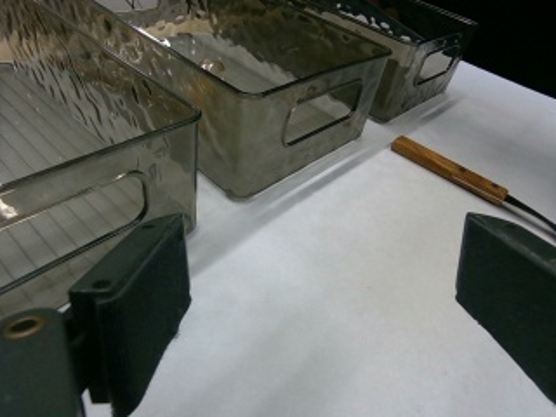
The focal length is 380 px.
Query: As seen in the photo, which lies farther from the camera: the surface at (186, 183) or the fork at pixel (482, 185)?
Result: I'd go with the fork at pixel (482, 185).
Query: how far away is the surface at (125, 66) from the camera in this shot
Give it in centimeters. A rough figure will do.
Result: Roughly 21 centimetres from the viewpoint.
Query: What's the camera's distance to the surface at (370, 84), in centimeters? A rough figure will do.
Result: It's about 29 centimetres away.
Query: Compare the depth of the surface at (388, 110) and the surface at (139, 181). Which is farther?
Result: Looks like the surface at (388, 110).
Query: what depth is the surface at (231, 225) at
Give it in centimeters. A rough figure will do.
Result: It's about 23 centimetres away.
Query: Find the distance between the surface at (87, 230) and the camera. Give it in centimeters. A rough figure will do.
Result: 21 centimetres, roughly.
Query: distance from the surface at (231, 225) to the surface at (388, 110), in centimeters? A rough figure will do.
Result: I get 20 centimetres.
